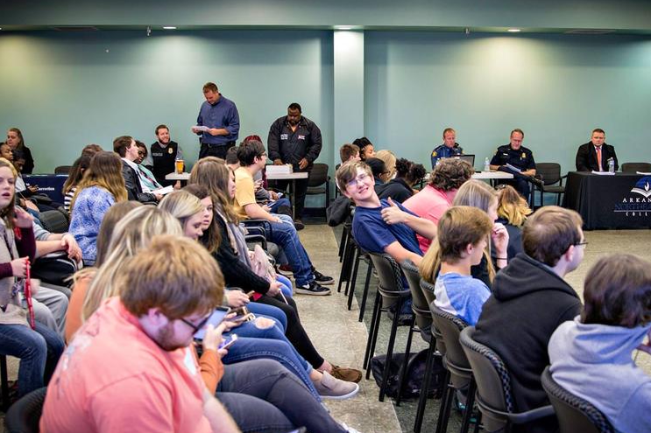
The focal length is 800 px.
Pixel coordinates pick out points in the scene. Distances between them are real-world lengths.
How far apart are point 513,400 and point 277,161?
27.4ft

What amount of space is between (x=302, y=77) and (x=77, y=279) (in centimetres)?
943

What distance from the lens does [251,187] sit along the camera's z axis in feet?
21.3

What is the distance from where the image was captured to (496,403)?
250 centimetres

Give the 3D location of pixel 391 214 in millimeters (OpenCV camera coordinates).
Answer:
(380, -10, 4584)

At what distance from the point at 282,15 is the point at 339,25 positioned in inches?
32.2

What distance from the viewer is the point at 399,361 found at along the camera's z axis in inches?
173

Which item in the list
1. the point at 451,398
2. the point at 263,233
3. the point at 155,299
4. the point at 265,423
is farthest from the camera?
the point at 263,233

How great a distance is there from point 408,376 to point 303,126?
7.46 m

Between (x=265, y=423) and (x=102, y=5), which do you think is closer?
(x=265, y=423)

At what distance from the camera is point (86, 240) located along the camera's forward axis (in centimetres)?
483

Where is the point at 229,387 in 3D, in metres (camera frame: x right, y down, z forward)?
(-0.33, 0.59, 2.75)

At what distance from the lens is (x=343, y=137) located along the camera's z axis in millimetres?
11684

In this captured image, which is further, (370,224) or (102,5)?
(102,5)

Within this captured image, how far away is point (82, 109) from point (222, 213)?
8546 mm

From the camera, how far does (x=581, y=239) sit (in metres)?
2.73

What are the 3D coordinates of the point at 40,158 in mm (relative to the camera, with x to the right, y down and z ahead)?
(-4228, -860, 12071)

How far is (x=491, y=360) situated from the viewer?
2.45 metres

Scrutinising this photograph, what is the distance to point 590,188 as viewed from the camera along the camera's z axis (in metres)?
10.5

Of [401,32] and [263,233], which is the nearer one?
[263,233]

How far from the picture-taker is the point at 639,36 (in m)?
12.2

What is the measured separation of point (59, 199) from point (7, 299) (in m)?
6.85

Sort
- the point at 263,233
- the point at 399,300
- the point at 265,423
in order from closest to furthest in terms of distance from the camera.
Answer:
the point at 265,423, the point at 399,300, the point at 263,233
